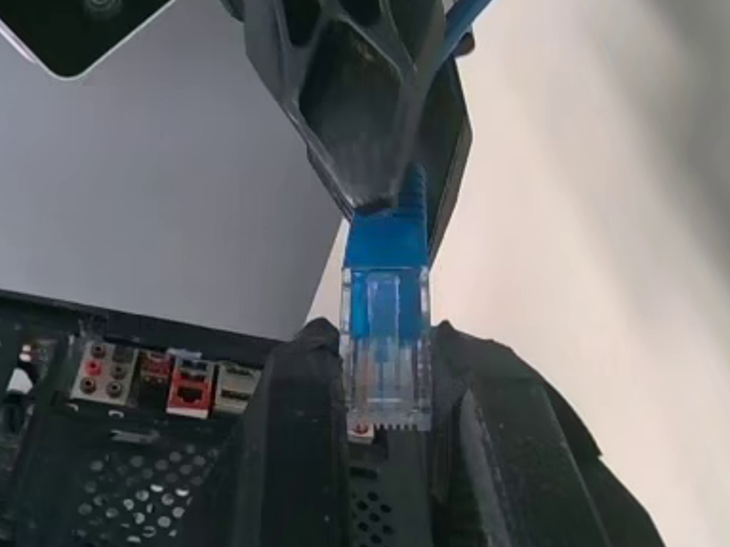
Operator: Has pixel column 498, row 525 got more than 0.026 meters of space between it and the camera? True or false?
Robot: True
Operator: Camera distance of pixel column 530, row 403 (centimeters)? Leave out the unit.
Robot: 7.6
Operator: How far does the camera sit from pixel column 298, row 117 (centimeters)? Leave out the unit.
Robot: 9.7
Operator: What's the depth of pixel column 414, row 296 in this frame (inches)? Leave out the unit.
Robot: 3.7
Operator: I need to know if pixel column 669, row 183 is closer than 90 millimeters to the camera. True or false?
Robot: False
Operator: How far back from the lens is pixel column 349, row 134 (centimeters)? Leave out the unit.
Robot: 9.6
